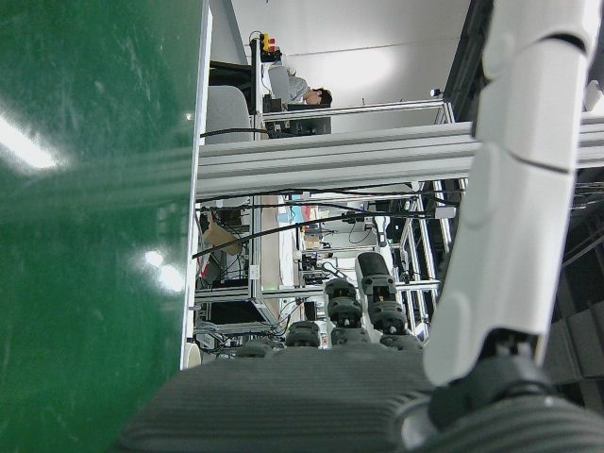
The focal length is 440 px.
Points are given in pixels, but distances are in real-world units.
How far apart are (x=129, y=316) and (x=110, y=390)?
0.038 metres

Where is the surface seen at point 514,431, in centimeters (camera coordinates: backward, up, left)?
(-6.1, -2.8, -3.0)

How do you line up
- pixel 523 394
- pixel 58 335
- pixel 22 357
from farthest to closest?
pixel 58 335 > pixel 22 357 > pixel 523 394

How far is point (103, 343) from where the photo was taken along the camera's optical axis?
195mm

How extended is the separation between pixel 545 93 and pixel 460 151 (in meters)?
0.468

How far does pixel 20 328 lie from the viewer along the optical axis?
0.458ft

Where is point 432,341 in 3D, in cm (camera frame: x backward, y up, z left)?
(-8.0, -2.0, -2.4)

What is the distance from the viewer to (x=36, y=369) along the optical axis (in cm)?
14.7

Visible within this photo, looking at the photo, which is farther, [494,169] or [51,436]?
[51,436]

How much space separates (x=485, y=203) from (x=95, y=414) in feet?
0.597

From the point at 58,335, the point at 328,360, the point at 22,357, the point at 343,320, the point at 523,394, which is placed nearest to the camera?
the point at 523,394

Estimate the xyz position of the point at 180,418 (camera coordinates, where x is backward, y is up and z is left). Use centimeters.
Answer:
(-8.5, -3.7, 2.4)

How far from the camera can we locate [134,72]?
9.72 inches

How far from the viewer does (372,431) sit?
3.15 inches

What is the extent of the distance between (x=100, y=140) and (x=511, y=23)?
179 mm

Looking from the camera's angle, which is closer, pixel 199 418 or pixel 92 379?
pixel 199 418

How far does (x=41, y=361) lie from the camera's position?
5.89 inches

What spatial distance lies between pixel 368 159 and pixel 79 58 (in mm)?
380

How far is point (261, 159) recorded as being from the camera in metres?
0.539

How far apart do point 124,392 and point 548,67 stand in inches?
8.53

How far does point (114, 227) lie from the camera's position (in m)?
0.212

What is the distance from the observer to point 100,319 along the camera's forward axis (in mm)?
194
